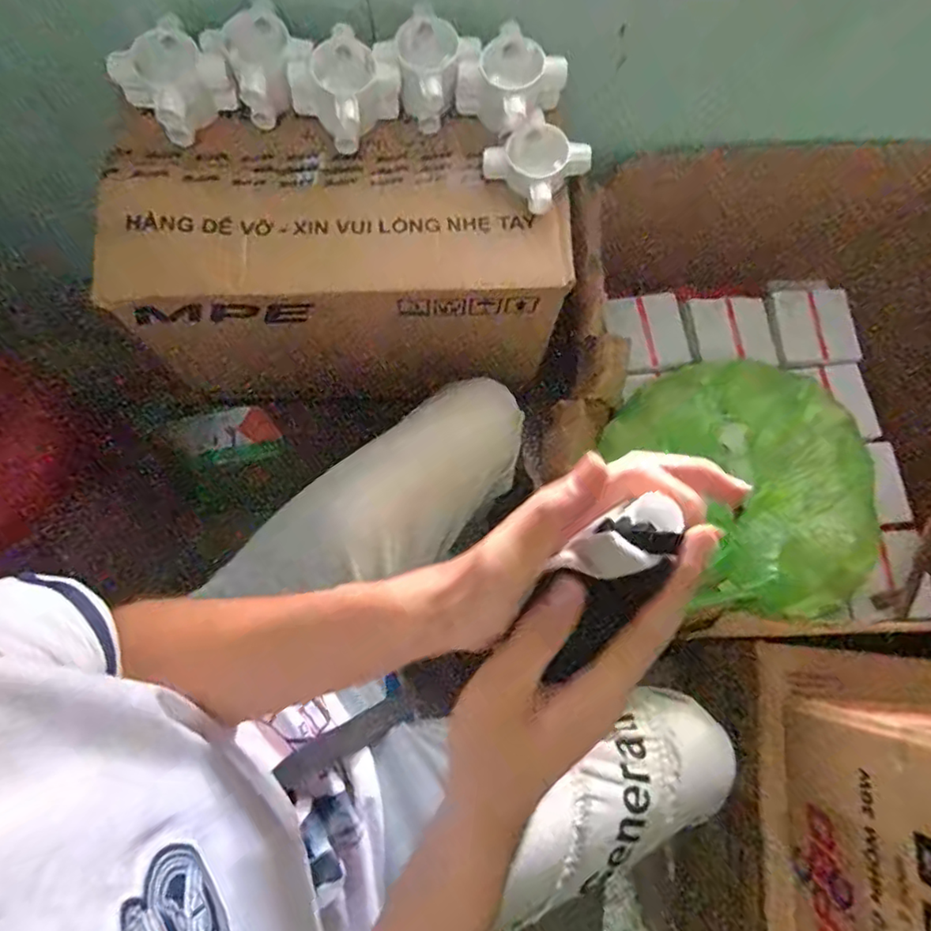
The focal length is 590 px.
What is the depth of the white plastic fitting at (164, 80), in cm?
59.9
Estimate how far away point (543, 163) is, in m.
0.602
